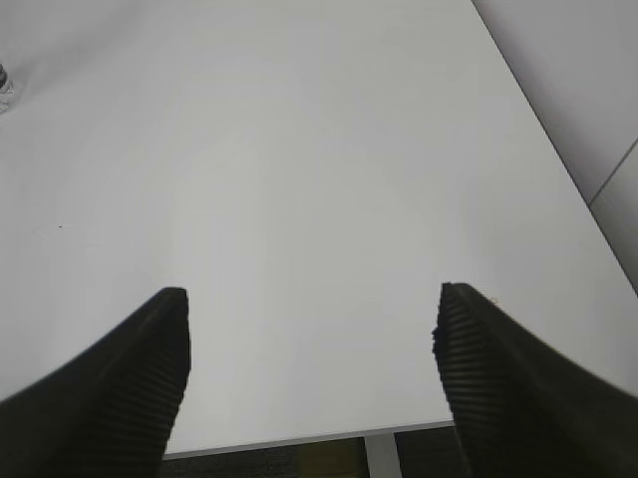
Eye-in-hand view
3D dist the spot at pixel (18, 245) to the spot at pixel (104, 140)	5.1in
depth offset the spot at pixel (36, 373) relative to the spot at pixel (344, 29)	-10.3in
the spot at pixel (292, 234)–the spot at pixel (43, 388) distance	13.7in
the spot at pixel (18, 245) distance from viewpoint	16.2in
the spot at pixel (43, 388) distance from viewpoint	3.0in
